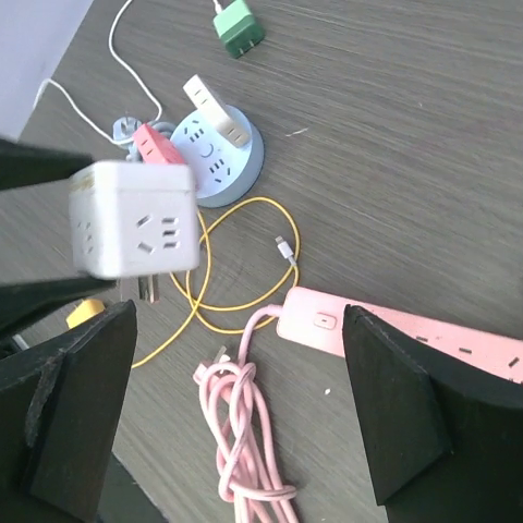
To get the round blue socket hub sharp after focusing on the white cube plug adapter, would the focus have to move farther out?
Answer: yes
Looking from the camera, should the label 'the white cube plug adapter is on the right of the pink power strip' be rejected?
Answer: yes
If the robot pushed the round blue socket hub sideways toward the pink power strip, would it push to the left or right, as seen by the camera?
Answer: right
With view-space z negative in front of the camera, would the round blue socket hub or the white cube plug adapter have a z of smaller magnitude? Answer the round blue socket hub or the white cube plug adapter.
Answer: the white cube plug adapter
